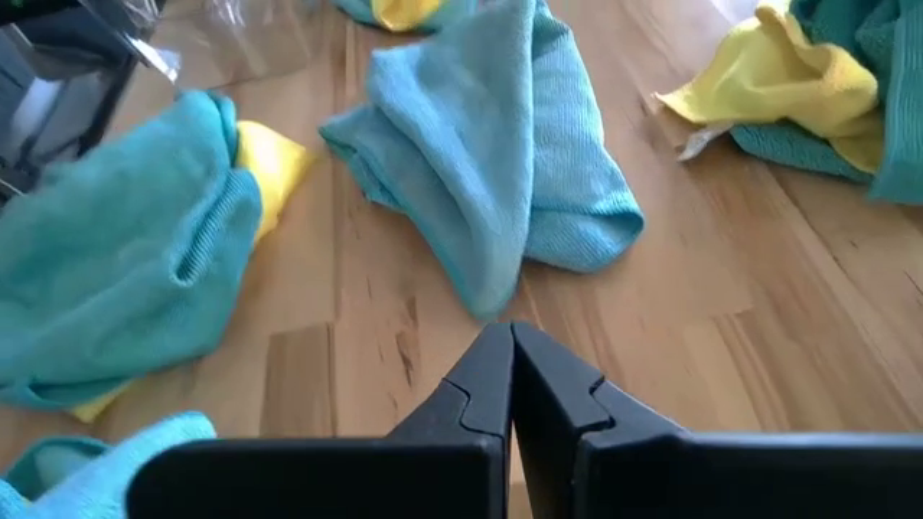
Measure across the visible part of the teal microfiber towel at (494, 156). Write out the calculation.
Actual span ≈ 13.7 cm
Edges: (386, 205), (598, 110)
Span in pixels = sqrt((598 - 386)^2 + (205 - 110)^2) = 232 px
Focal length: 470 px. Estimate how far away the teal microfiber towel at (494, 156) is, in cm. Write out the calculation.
Depth = focal length * actual span / span in pixels = 470 * 13.7 / 232 = 27.8 cm
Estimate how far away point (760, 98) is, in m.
0.255
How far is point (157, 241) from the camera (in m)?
0.257
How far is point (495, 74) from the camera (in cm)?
27.8
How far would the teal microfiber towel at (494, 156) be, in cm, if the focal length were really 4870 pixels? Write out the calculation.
Depth = focal length * actual span / span in pixels = 4870 * 13.7 / 232 = 287.6 cm
